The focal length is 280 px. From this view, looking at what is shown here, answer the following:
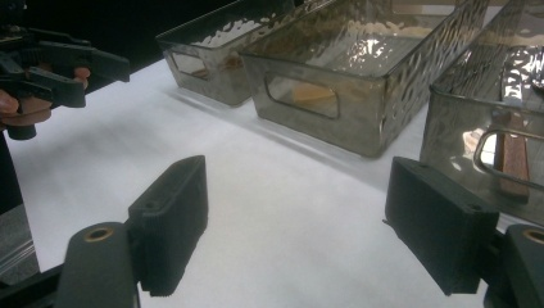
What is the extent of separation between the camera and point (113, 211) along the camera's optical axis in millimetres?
252

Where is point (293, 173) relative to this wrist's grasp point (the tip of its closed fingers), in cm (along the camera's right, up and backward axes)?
(1.0, -1.1, -13.1)

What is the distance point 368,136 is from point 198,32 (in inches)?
13.11

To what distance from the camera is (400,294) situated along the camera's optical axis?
0.156 meters

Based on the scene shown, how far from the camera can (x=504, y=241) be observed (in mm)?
63

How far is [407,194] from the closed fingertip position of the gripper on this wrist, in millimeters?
43

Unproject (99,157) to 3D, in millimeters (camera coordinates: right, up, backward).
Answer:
(-201, -4, -323)

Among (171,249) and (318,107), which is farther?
(318,107)

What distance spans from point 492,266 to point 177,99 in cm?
39.6

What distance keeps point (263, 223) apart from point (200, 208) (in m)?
0.128

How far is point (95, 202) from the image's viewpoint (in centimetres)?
26.6

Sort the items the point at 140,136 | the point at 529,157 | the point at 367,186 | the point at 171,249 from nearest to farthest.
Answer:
the point at 171,249 → the point at 529,157 → the point at 367,186 → the point at 140,136

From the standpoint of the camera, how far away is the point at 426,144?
188 mm

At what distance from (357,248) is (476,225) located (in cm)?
12.5

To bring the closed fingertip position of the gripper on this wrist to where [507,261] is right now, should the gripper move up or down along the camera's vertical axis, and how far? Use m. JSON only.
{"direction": "down", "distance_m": 0.016}

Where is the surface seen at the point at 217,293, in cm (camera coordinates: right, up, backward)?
(-3.4, -8.9, -17.6)

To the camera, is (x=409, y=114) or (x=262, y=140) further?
(x=262, y=140)

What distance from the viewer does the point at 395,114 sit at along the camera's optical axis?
0.742 ft

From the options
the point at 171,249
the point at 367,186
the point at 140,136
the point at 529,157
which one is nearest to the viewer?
the point at 171,249

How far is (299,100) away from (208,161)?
0.108 metres

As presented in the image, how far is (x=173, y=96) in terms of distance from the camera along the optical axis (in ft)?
1.337

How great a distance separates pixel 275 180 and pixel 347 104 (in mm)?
86

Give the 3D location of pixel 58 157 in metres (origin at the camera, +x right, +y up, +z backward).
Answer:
(-0.262, -0.004, -0.340)

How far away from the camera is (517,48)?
0.320m

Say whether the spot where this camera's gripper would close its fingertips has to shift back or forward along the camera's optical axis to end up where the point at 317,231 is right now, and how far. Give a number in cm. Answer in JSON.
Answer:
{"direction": "forward", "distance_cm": 8.4}

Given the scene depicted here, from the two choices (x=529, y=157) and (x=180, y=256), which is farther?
(x=529, y=157)

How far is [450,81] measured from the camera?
7.30 inches
